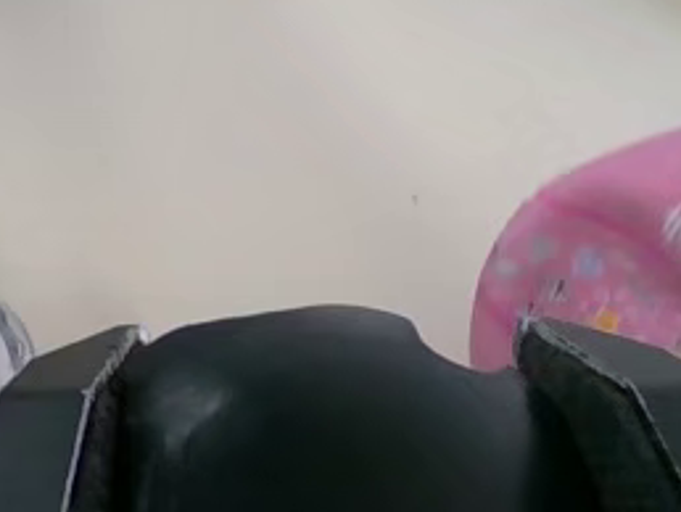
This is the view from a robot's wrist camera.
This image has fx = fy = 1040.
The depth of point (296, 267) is 19 inches.
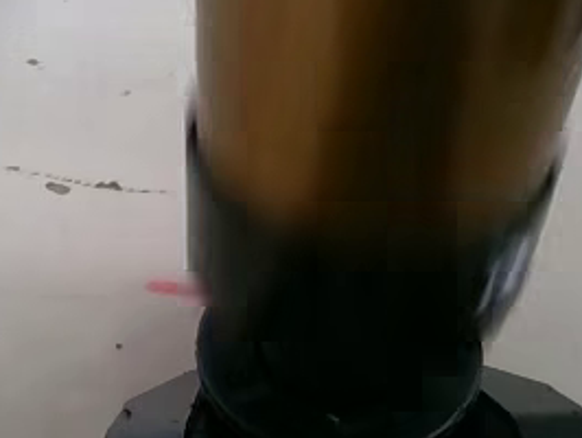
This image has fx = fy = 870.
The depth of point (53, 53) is 6 inches.
